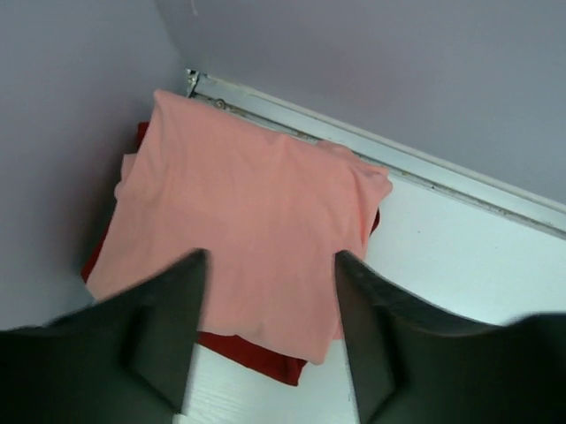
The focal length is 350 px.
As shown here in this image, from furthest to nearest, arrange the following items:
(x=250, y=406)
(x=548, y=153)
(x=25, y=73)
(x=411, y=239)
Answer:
(x=411, y=239), (x=250, y=406), (x=548, y=153), (x=25, y=73)

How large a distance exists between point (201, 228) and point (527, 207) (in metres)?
0.369

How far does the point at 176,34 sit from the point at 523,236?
439mm

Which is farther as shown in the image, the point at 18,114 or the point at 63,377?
the point at 18,114

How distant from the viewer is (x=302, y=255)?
31.2 centimetres

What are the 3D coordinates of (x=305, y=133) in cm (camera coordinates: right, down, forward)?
(2.4, -10.0, 41.5)

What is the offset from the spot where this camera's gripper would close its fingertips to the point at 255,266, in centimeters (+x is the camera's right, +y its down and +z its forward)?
(-2.1, 2.8, 16.0)

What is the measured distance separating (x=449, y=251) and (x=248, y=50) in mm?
303

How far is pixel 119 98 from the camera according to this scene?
31.7 cm

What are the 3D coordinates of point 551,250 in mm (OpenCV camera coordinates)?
(302, 38, 388)

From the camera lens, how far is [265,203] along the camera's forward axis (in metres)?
0.310

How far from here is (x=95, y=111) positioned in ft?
0.964

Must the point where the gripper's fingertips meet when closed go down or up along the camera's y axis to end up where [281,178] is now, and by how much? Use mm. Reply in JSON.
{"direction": "up", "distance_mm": 51}

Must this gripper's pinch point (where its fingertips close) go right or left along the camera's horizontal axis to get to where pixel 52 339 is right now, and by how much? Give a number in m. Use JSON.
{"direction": "left", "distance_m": 0.040}

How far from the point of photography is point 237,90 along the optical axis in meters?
0.419

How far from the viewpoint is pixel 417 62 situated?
0.883 ft

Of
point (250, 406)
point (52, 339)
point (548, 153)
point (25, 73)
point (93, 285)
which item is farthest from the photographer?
point (250, 406)

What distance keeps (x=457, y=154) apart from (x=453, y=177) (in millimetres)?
33

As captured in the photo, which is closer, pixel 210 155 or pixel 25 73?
pixel 25 73

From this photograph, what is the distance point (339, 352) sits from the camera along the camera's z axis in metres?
0.366

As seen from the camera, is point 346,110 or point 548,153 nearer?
point 548,153

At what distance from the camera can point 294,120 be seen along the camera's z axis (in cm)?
41.4

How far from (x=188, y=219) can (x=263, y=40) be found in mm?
178

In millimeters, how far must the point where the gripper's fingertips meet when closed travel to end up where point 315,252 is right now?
167

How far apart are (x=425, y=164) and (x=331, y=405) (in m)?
0.286

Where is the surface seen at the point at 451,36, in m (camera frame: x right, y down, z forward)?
(0.113, -0.123, 0.233)

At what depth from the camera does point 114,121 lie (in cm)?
32.2
